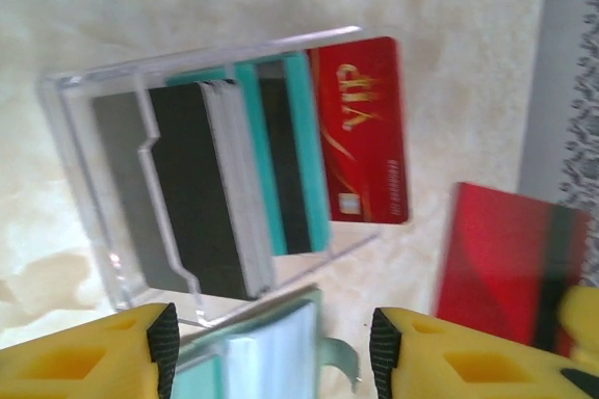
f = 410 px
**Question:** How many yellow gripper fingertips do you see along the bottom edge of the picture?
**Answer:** Two

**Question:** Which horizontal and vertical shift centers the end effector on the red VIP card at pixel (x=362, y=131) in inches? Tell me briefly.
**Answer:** That's 1.5 inches to the right and 0.4 inches up.

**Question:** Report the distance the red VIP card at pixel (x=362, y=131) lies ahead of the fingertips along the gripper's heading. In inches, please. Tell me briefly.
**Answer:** About 4.1 inches, forward only.

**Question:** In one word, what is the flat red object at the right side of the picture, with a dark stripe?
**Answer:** Card

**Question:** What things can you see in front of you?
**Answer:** Cards, a clear plastic holder, a teal object, yellow gripper fingers

